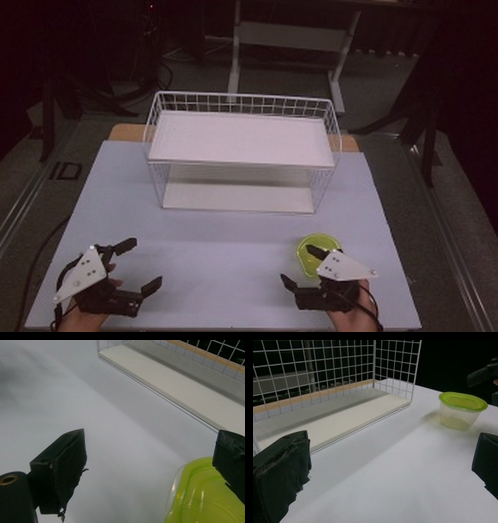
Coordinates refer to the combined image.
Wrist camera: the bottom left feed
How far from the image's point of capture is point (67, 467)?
7.4cm

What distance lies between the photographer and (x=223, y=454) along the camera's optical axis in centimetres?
7.9

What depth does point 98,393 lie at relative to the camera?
1.010 feet

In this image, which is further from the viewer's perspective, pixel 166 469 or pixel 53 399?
pixel 53 399

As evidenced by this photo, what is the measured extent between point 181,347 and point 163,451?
0.338m

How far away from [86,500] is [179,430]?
0.537 ft

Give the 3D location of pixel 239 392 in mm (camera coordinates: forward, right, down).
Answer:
(300, 221, -75)

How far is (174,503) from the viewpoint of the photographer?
0.576ft

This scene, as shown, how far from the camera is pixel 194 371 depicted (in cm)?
34.6

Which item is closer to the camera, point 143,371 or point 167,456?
point 167,456

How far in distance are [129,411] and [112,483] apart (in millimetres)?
127

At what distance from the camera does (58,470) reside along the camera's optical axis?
6.7cm

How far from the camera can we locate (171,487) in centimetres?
19.1

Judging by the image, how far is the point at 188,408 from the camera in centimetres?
27.3

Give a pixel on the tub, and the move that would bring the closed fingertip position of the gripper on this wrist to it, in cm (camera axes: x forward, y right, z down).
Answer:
(204, 500), offset (6.8, 7.5, 7.1)

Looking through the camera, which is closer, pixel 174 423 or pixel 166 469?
pixel 166 469

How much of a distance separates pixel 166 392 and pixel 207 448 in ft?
0.404

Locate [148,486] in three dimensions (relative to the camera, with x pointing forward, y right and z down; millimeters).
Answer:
(192, 30, 65)
